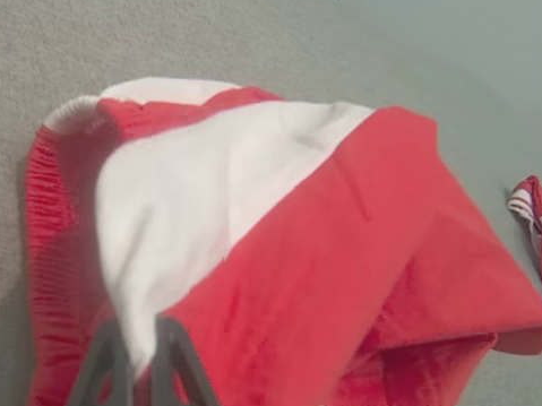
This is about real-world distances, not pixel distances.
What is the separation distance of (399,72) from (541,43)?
755 mm

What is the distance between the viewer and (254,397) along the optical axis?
0.119 meters

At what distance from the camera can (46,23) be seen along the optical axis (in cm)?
22.9

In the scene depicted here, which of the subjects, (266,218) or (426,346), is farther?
(426,346)

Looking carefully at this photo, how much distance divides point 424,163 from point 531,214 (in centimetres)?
29.6

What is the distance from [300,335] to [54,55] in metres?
0.157

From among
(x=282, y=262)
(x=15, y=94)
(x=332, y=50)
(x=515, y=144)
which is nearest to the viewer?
(x=282, y=262)

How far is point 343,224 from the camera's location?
162 millimetres

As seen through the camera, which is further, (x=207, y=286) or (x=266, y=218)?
(x=266, y=218)

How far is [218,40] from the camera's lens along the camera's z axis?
1.024 ft

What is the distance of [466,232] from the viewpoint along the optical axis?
0.746 feet

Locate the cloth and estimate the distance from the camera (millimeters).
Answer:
(136,333), 92 millimeters

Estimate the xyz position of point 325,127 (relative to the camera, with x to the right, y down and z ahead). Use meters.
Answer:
(0.016, -0.023, 0.187)

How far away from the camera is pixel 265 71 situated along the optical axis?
32.4cm

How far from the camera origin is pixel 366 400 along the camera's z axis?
0.217 m

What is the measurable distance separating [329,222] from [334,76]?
238 mm

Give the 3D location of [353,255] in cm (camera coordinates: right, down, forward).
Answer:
(2.2, 1.4, 15.7)

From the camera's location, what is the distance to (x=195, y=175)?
0.133 meters
